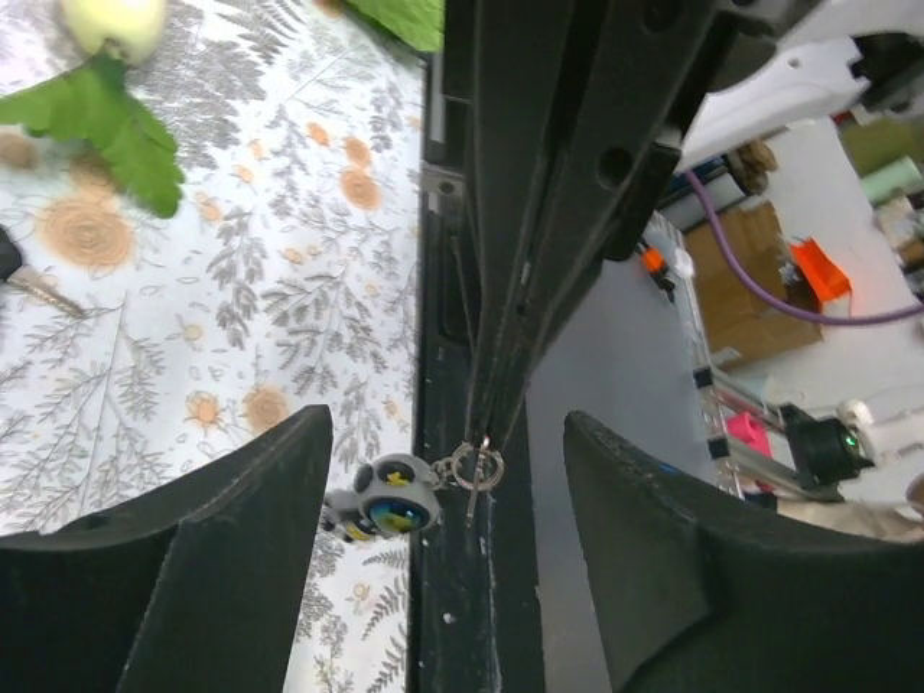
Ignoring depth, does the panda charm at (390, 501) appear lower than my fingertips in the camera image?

yes

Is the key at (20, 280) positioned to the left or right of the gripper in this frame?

left

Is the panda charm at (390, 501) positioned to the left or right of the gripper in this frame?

left

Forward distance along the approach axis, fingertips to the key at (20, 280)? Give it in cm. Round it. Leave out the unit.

13

